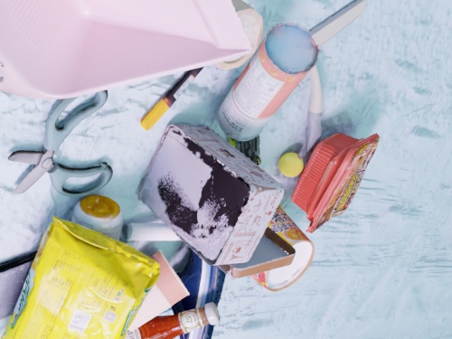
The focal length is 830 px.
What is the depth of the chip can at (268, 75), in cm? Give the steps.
Edge pixels: (304, 29), (230, 137)
True size across the line of sight: about 17.0 cm
Apparent size = sqrt((304 - 230)^2 + (137 - 29)^2) = 131 px
Distance = focal length * true size / apparent size = 830 * 17.0 / 131 = 107.7 cm
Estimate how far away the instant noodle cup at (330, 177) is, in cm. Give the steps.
Edge pixels: (350, 136), (307, 231)
True size across the line of sight: about 17.3 cm
Apparent size = sqrt((350 - 307)^2 + (231 - 136)^2) = 104 px
Distance = focal length * true size / apparent size = 830 * 17.3 / 104 = 138.1 cm
